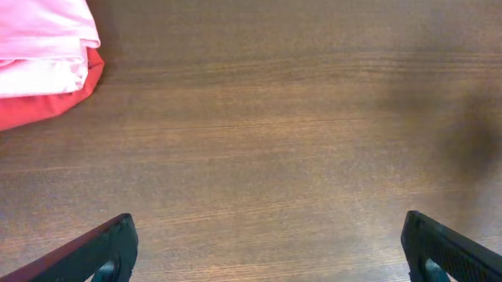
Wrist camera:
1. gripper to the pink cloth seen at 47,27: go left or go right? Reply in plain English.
Relative to the gripper, the pink cloth seen at 47,27 is on the left.
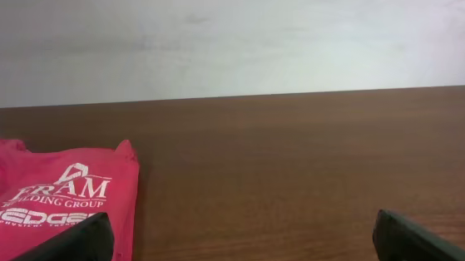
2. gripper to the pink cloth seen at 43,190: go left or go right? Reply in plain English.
Relative to the gripper, the pink cloth seen at 43,190 is on the left.
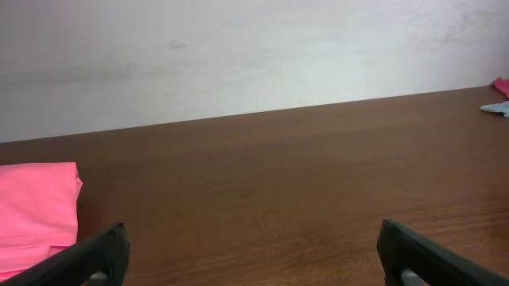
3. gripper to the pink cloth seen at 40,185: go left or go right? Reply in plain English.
Relative to the gripper, the pink cloth seen at 40,185 is on the left.
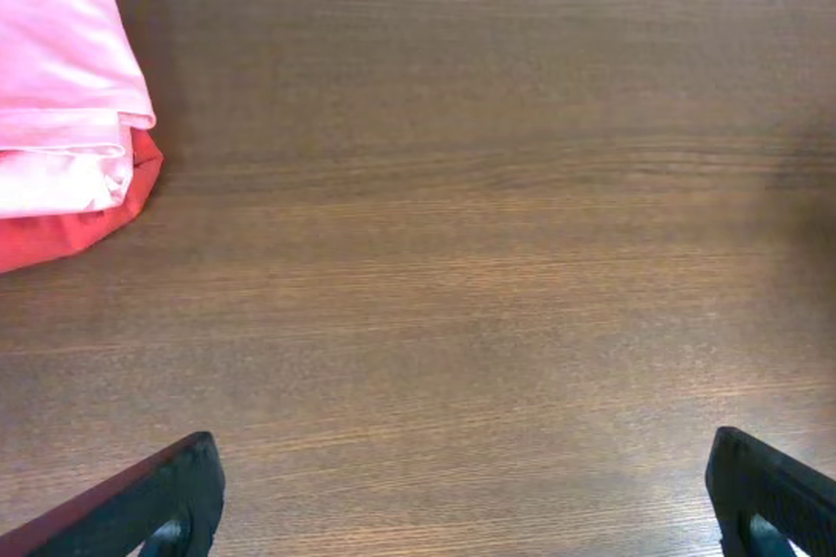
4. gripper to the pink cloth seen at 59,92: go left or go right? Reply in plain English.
Relative to the gripper, the pink cloth seen at 59,92 is on the left.
